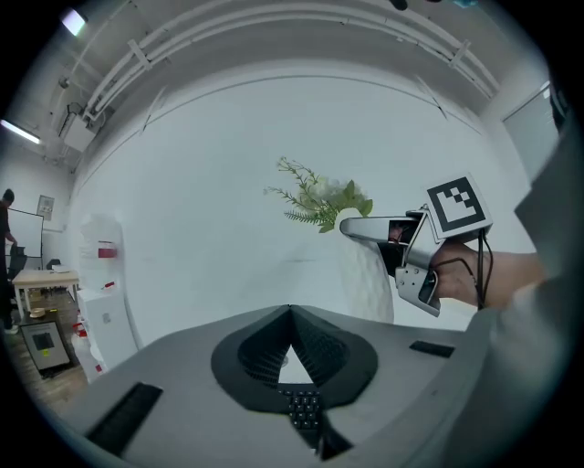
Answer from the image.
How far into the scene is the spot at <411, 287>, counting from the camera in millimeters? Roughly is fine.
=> 136
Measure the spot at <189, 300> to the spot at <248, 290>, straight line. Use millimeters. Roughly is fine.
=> 323
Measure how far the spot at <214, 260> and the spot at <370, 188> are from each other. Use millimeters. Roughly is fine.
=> 734
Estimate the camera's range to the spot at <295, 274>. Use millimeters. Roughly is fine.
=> 515
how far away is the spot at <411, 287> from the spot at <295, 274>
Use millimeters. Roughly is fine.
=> 414
